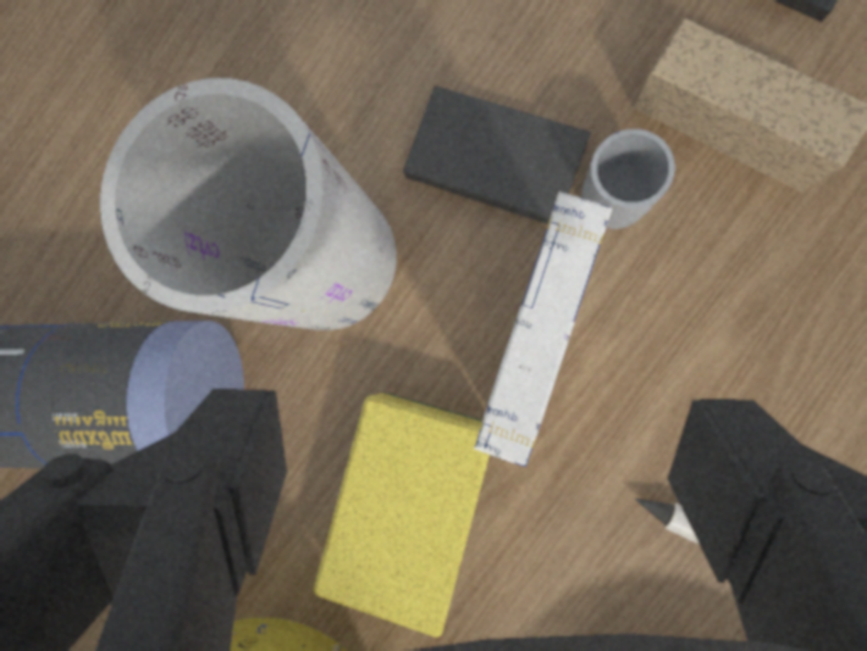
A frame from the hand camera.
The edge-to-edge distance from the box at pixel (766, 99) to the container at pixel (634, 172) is 0.023 meters.
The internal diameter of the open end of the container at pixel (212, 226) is 0.061 meters.
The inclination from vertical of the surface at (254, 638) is 13°.
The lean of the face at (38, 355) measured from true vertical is 57°.
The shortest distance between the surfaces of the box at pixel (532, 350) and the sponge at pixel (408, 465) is 0.004 meters.
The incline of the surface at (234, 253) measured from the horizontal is 90°.
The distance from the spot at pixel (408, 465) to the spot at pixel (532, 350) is 0.104 meters.
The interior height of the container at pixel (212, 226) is 0.104 meters.
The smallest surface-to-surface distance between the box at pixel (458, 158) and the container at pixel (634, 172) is 0.005 meters.
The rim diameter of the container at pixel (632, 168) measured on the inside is 0.027 meters.
